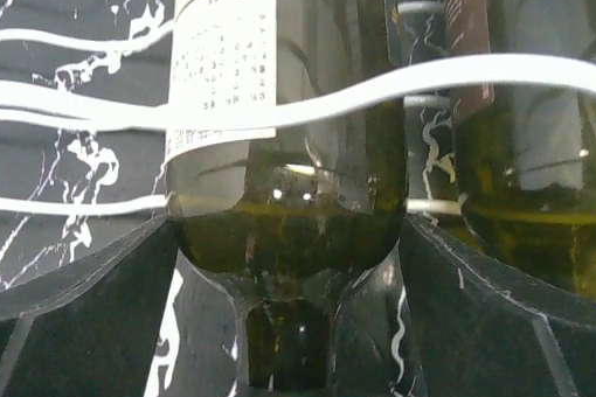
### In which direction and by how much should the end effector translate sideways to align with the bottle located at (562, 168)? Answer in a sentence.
The lateral move that lines the hand up with the bottle located at (562, 168) is 6.7 cm to the right.

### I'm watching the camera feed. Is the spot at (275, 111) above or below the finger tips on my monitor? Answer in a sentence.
The spot at (275, 111) appears above the finger tips in the camera image.

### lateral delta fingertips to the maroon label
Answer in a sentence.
The off-center distance of the maroon label from the gripper centerline is 5.4 cm to the right.

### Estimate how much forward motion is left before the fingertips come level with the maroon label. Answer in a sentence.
The gripper's remaining advance to be level with the maroon label is 4.5 cm.

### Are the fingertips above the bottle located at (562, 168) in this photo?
No.

